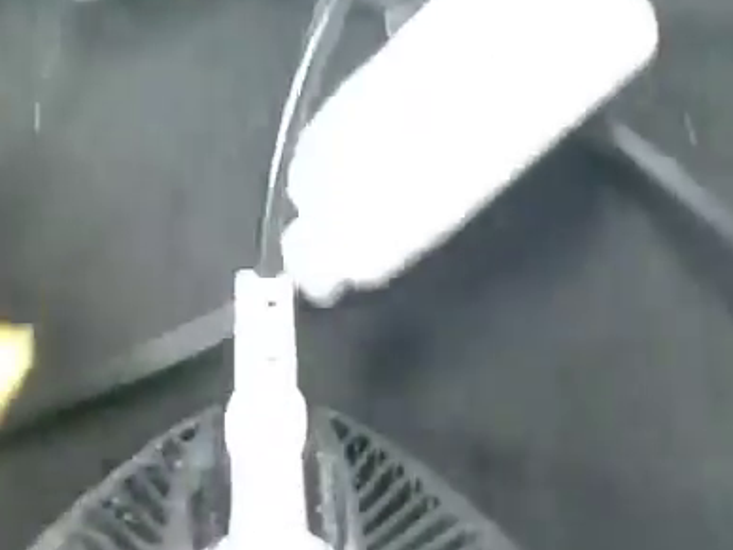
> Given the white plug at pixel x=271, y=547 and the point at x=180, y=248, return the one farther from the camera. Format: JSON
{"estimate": "point at x=180, y=248"}
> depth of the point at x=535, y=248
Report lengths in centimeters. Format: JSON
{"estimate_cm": 14.7}
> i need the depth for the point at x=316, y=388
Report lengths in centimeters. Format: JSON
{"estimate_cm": 14.7}
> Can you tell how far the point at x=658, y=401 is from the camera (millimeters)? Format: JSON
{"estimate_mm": 142}
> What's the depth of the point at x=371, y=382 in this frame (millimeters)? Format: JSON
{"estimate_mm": 146}
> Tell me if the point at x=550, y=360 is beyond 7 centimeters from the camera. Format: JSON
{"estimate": true}
